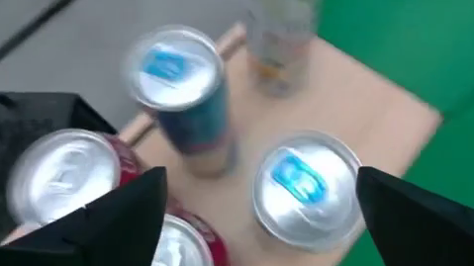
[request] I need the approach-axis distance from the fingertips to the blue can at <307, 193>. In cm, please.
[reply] roughly 2.3 centimetres
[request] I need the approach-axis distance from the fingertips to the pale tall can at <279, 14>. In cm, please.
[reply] roughly 12.1 centimetres
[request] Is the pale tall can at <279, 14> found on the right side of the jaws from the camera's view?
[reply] yes
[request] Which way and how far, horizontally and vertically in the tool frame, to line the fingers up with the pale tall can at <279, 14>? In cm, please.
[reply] right 1.9 centimetres, then up 5.3 centimetres
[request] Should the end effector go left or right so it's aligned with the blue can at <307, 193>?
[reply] right
